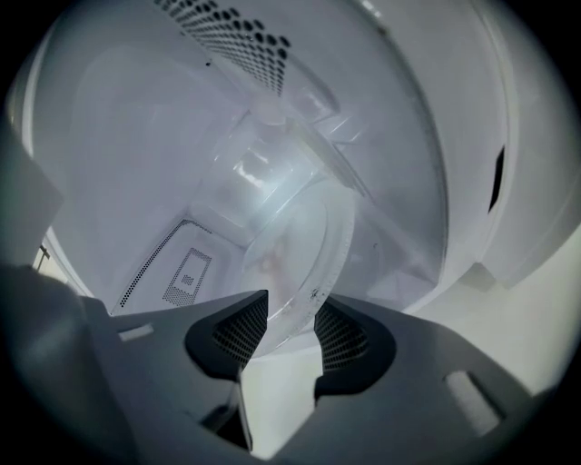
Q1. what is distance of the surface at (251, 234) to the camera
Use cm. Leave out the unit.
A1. 33.4

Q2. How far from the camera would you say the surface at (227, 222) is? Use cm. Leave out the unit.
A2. 31.9

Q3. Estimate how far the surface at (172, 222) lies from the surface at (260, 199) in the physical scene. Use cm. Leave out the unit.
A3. 19.3

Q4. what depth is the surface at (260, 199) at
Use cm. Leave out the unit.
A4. 30.2

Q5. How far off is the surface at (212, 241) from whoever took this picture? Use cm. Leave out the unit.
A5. 30.3

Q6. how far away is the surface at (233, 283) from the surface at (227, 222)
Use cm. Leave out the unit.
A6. 14.6

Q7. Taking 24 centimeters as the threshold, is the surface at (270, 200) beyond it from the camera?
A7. yes

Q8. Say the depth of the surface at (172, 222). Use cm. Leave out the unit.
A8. 22.8

